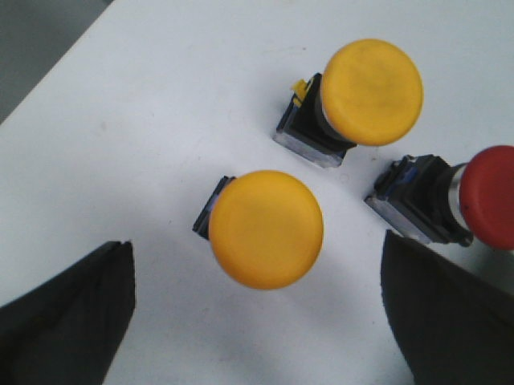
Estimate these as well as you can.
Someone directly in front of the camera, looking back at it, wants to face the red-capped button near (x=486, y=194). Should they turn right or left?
left
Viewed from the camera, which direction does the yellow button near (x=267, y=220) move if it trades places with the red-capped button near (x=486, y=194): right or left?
right
